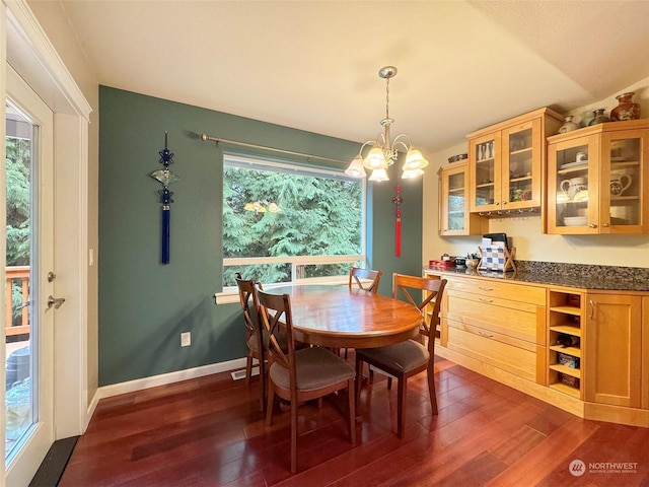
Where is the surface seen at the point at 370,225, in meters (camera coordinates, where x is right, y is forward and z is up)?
(0.58, 3.46, 0.22)

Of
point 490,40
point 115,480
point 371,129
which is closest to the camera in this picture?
point 115,480

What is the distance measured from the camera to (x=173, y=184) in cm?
237

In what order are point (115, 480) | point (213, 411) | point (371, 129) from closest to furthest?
point (115, 480) → point (213, 411) → point (371, 129)

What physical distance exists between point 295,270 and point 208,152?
1.45 meters

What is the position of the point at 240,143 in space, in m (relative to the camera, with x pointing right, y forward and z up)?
(-0.79, 2.62, 0.95)

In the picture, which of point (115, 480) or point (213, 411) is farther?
point (213, 411)

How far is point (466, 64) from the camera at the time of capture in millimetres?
1869

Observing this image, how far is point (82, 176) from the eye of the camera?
1698 mm

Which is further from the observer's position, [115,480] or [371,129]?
[371,129]

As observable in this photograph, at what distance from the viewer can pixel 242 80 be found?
2.08 m

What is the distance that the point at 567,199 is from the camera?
2.33 m

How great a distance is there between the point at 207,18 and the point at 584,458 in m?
3.24

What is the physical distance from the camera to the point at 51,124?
1.59m

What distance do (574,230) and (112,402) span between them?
3870 millimetres

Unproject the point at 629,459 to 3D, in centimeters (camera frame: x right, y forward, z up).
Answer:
(172, 156, -122)

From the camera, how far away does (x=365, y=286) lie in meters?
3.03

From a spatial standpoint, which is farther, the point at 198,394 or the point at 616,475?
the point at 198,394

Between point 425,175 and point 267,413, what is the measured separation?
11.1 feet

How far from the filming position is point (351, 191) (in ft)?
11.5

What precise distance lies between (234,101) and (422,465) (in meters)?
2.91

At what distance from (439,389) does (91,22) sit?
342 centimetres

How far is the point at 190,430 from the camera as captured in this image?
1765mm
